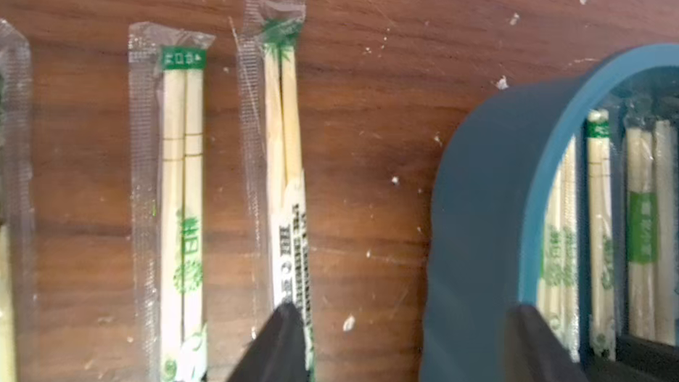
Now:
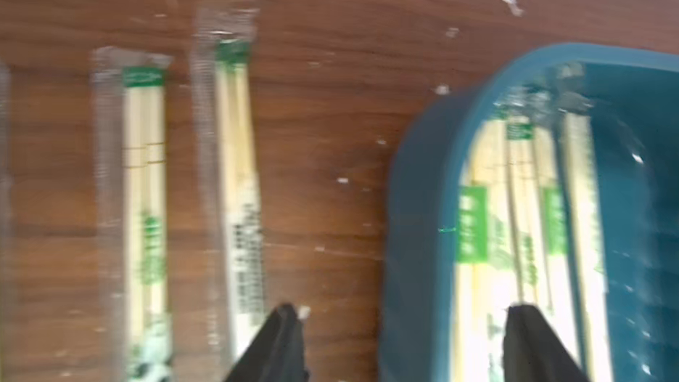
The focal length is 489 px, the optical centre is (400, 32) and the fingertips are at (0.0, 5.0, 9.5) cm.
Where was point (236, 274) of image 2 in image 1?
[282, 283]
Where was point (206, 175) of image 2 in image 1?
[250, 171]
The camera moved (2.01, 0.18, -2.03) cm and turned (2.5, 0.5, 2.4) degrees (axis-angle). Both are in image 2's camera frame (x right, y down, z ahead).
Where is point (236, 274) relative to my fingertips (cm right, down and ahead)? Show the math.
In image 1: (282, 283)
Lens distortion: small
Corrected for the turn = (282, 283) rotated by (-2.5, -0.5, -2.4) degrees = (286, 316)
Shift in x = 286 - 236 = 50 px
Pixels from centre = 286 - 400 = -114 px
Depth = (focal length × move right - pixels from centre × move ahead) / shift = (489 × 2.01 - (-114) × (-2.03)) / 50 = (982.89 - 231.42) / 50 = 751.47 / 50 = 15.0 cm
Right of the camera ≈ -5.0 cm
Down from the camera ≈ 6.9 cm
From the fingertips = (right, down, depth) - fingertips = (-5.0, 6.9, 15.0) - (0.0, 5.0, 9.5) = (-5.0, 1.9, 5.5) cm
Between the fingers? no
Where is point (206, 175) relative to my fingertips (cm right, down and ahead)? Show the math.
In image 1: (250, 171)
Lens distortion: small
Corrected for the turn = (250, 171) rotated by (-2.5, -0.5, -2.4) degrees = (250, 201)
Shift in x = 250 - 206 = 44 px
Pixels from centre = 250 - 400 = -150 px
Depth = (focal length × move right - pixels from centre × move ahead) / shift = (489 × 2.01 - (-150) × (-2.03)) / 44 = (982.89 - 304.5) / 44 = 678.39 / 44 = 15.4 cm
Right of the camera ≈ -6.1 cm
Down from the camera ≈ 4.2 cm
From the fingertips = (right, down, depth) - fingertips = (-6.1, 4.2, 15.4) - (0.0, 5.0, 9.5) = (-6.1, -0.8, 5.9) cm
Between the fingers? no
